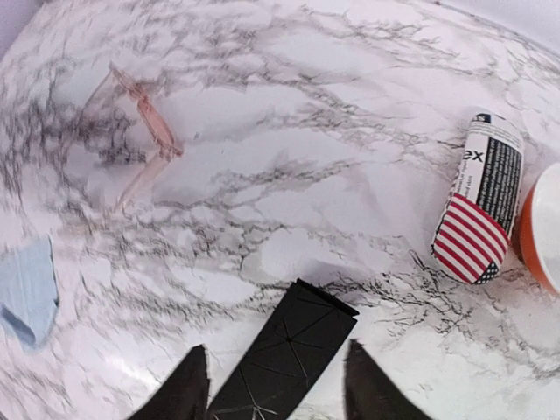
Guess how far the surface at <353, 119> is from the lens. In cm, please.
26.5 centimeters
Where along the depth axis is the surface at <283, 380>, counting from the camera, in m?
0.183 meters
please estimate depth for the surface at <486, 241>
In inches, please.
7.2 inches
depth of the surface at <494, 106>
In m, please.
0.252 meters
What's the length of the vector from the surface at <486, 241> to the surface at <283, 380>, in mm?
176 millimeters
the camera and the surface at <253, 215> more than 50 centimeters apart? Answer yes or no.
no
